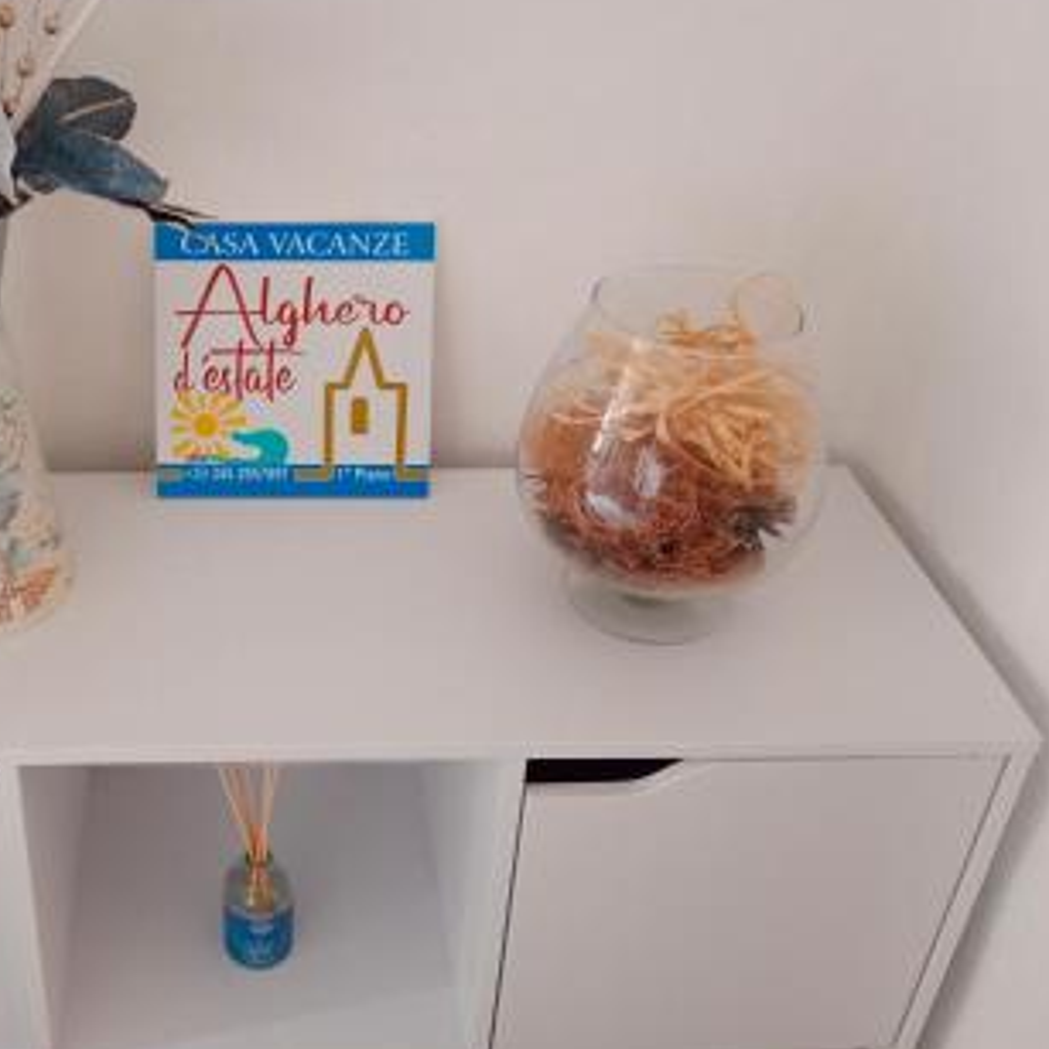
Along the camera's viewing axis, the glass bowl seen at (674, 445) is 1.24 m out.
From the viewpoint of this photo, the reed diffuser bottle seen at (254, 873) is 1.54 m away.
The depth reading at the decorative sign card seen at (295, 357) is 1.47 m.
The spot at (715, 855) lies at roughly 1.34 m from the camera.
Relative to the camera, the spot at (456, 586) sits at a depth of 1.41 m.
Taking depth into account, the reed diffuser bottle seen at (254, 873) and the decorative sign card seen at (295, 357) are 0.41 m apart.
